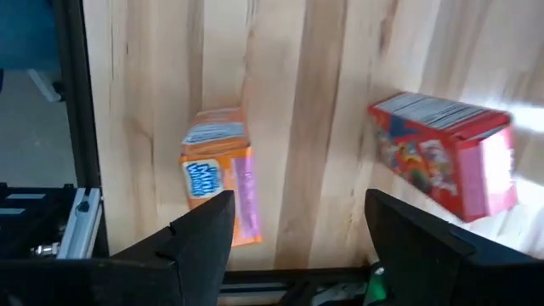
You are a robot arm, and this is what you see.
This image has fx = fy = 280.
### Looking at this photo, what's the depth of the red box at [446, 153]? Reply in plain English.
About 0.191 meters.

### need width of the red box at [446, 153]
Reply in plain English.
It's about 0.082 meters across.

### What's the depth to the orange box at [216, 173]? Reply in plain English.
Roughly 0.155 meters from the viewpoint.

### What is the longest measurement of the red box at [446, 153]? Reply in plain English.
That's around 0.122 meters.

